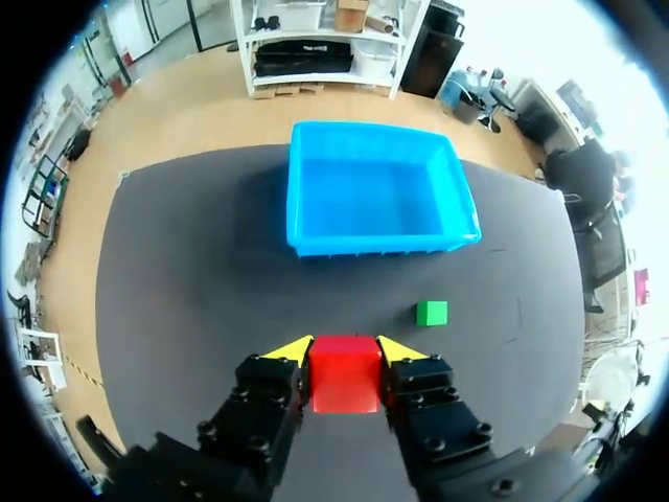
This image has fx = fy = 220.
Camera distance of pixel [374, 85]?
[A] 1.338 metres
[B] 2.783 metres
[A]

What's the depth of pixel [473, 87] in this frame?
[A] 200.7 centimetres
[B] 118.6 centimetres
[B]

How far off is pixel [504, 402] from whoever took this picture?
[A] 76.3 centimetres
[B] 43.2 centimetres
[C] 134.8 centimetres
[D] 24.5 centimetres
[D]

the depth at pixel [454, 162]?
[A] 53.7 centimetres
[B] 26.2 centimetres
[B]

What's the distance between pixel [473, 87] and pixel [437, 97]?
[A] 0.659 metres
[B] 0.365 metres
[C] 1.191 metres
[B]

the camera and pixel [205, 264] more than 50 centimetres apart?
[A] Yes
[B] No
[B]

